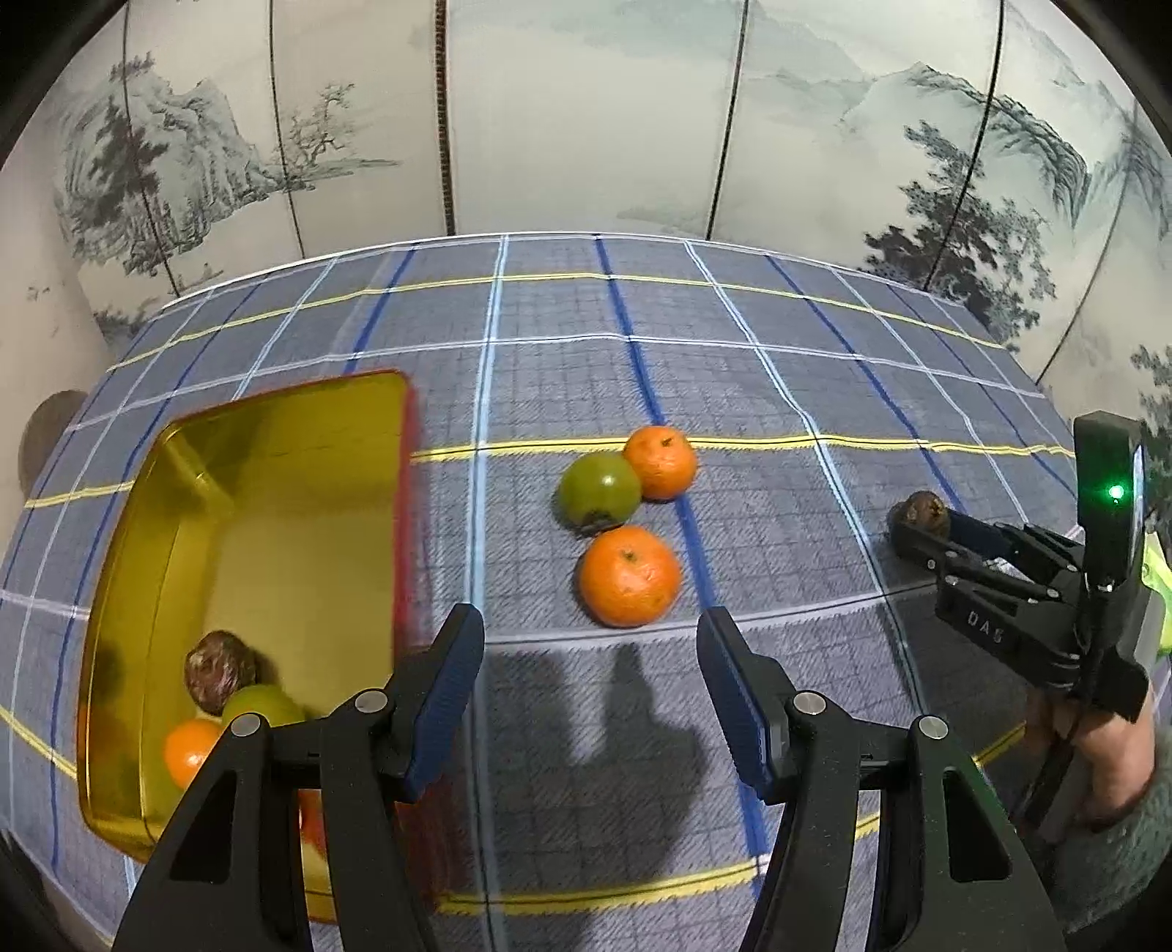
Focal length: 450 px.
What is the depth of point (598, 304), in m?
0.345
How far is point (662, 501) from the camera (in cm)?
22.5
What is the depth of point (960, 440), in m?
0.280
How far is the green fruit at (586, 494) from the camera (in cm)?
19.9
